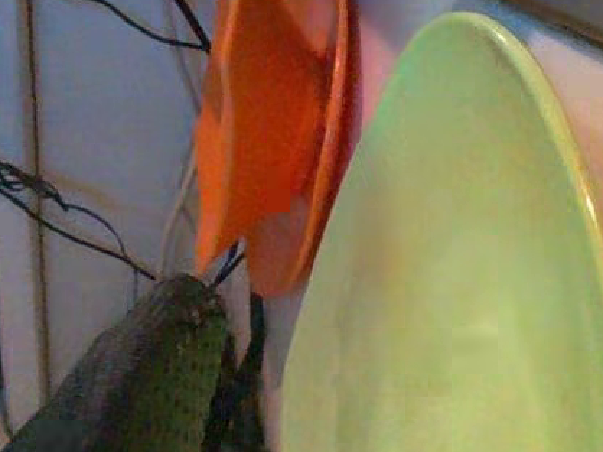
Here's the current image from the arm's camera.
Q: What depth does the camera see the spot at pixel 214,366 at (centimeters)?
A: 9.4
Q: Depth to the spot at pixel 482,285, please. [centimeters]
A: 13.5
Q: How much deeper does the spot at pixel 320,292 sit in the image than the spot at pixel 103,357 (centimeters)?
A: 17.8
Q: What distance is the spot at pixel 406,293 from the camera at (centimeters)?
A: 18.7
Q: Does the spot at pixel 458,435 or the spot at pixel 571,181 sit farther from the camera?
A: spot at pixel 458,435
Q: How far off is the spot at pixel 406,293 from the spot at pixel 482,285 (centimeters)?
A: 5.3
